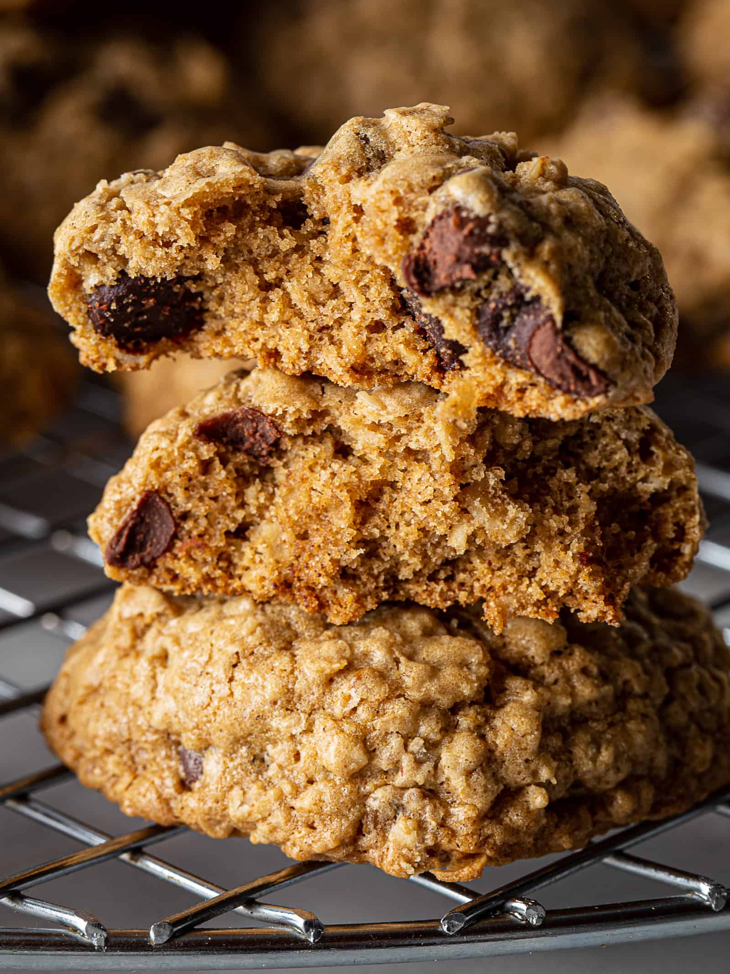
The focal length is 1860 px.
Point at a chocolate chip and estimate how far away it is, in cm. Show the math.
Pixel: (536, 343)
Opposite edges: (484, 302), (601, 394)
Span in the image = √((601 - 484)² + (394 - 302)²) = 149 px
Actual span ≈ 1.4 cm
Depth = focal length · actual span / span in the image = 1860 · 1.4 / 149 = 17.5 cm
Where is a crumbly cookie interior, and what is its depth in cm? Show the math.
Pixel: (396, 501)
Opposite edges: (104, 496), (698, 515)
Span in the image = √((698 - 104)² + (515 - 496)²) = 594 px
Actual span ≈ 6.6 cm
Depth = focal length · actual span / span in the image = 1860 · 6.6 / 594 = 20.7 cm
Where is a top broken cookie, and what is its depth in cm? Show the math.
Pixel: (376, 270)
Opposite edges: (59, 240), (673, 299)
Span in the image = √((673 - 59)² + (299 - 240)²) = 617 px
Actual span ≈ 6.4 cm
Depth = focal length · actual span / span in the image = 1860 · 6.4 / 617 = 19.3 cm
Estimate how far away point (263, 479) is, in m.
0.21
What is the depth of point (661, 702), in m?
0.22
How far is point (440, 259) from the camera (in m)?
0.18
